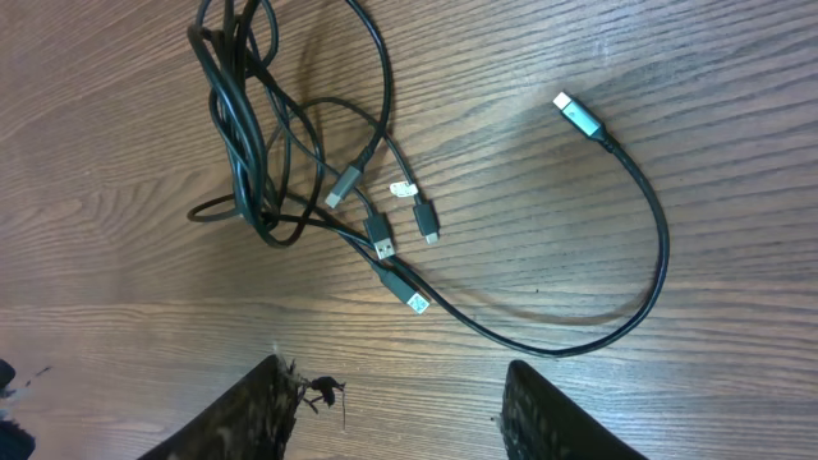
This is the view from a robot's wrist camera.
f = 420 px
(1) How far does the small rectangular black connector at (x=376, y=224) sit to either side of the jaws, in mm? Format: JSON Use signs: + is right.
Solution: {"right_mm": -22}
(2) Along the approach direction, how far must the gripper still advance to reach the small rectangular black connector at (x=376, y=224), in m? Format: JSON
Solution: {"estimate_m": 0.194}
